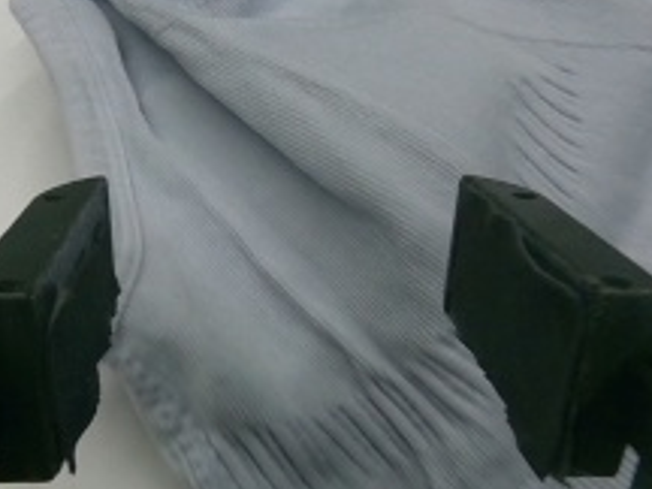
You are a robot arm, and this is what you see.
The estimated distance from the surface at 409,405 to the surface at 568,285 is 0.063 meters.
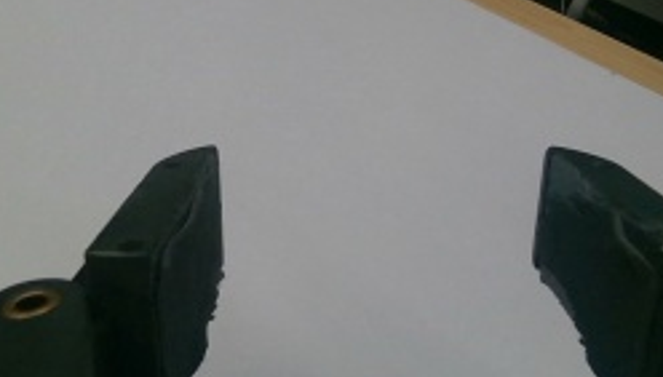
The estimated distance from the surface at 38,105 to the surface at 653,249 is 0.261 meters.
